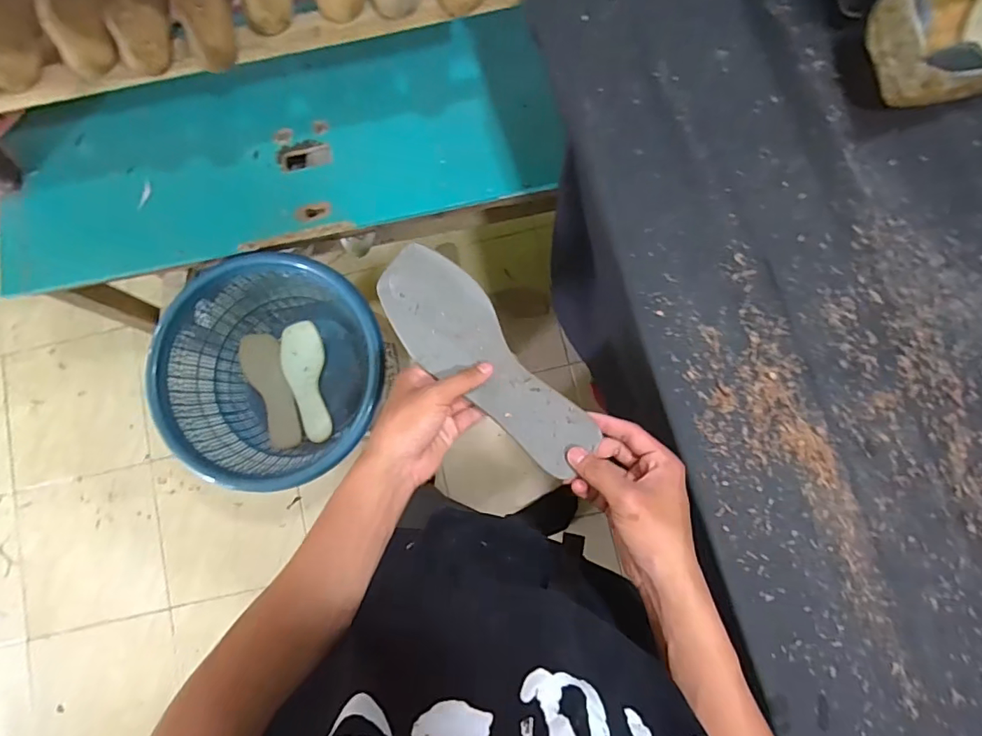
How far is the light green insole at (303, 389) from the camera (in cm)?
102.1
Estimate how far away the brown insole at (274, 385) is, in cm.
101.2
